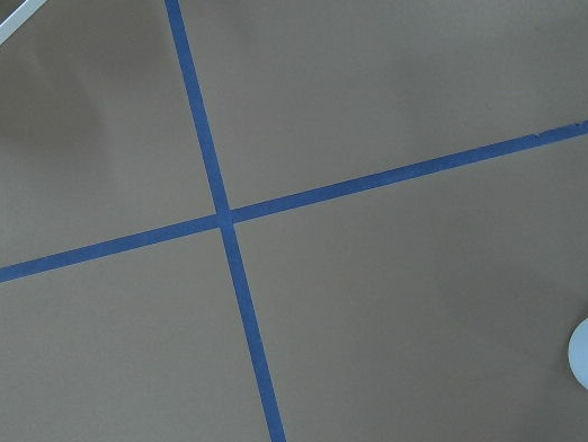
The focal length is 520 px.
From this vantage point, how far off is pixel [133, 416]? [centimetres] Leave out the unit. 36.3
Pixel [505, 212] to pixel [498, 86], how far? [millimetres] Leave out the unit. 93
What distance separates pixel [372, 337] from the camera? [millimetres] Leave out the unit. 369
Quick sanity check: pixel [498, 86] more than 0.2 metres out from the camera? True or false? True.
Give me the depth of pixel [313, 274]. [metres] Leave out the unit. 0.372
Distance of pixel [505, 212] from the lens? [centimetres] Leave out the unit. 37.8
